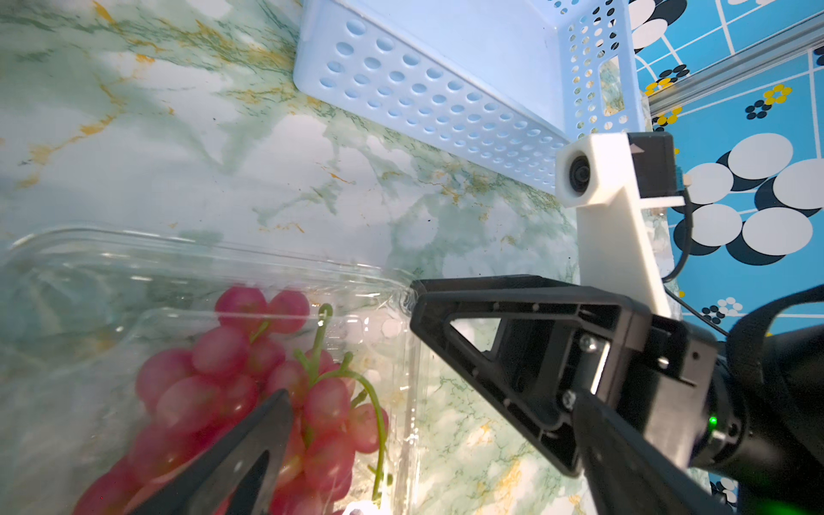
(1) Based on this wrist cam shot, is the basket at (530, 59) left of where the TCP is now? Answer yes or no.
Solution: no
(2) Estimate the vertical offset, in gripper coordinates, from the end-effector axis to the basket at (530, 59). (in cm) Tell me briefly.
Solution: Move the gripper 11.4 centimeters up.
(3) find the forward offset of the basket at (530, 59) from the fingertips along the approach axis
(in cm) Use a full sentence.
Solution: Along the tool axis, the basket at (530, 59) sits beyond the tool tip by 34.3 centimeters.
